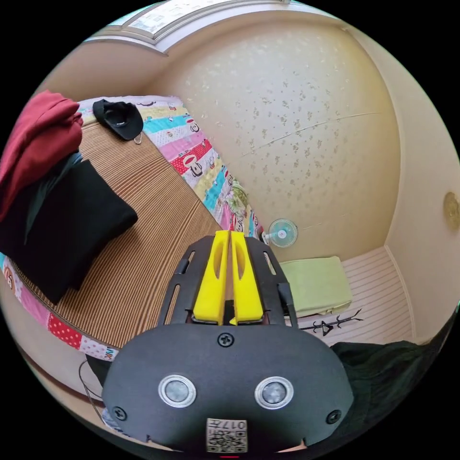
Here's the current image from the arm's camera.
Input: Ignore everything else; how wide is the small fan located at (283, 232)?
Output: 36.4 cm
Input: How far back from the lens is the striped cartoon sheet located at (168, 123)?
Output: 73.6 cm
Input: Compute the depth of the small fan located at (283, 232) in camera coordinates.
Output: 157.3 cm
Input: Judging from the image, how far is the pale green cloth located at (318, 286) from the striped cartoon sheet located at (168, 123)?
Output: 276.0 cm
